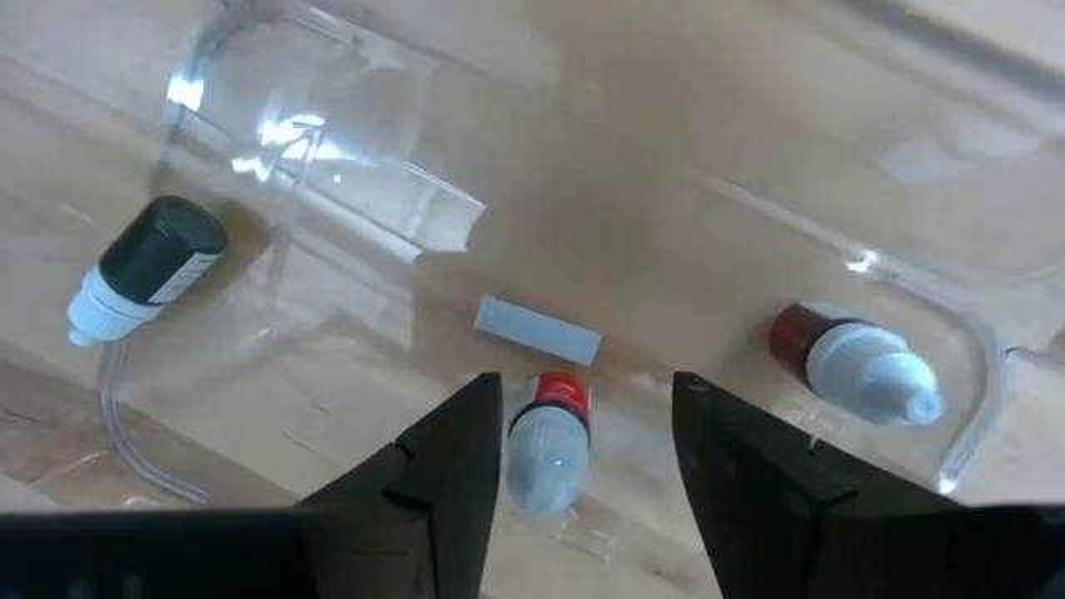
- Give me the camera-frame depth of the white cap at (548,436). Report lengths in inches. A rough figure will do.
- Roughly 4 inches.
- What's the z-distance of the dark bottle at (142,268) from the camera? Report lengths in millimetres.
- 133 millimetres from the camera.
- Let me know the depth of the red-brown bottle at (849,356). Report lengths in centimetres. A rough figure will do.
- That's 10 centimetres.
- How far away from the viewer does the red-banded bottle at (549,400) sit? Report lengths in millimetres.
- Its depth is about 119 millimetres.
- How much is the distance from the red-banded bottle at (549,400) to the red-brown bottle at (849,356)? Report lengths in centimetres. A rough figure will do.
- Just about 6 centimetres.
